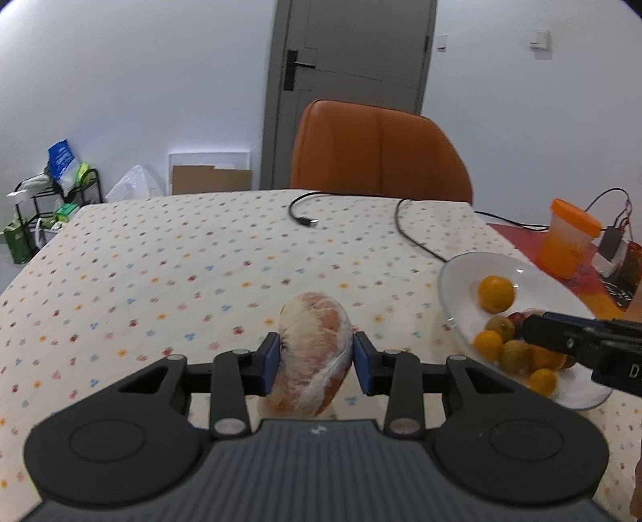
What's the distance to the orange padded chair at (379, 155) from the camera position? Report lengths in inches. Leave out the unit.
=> 24.8
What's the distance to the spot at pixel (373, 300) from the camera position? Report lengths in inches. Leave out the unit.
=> 10.5
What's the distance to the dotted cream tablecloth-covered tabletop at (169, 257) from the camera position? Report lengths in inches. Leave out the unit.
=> 11.3
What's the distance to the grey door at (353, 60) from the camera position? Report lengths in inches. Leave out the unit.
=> 51.7
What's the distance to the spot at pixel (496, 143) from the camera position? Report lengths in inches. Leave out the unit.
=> 39.4
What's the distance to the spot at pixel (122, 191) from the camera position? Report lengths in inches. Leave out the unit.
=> 49.1
